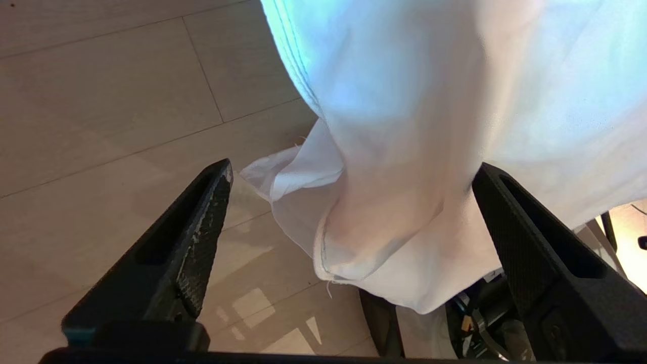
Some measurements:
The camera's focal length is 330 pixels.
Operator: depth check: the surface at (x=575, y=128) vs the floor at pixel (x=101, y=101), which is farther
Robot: The floor at pixel (x=101, y=101)
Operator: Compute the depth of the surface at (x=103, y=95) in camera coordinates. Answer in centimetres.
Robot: 58.7 cm
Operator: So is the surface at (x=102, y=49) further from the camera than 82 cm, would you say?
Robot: No
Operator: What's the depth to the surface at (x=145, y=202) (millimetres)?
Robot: 641 mm
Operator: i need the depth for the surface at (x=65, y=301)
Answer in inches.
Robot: 24.4 in
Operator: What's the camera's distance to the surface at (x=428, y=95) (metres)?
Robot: 0.115 m
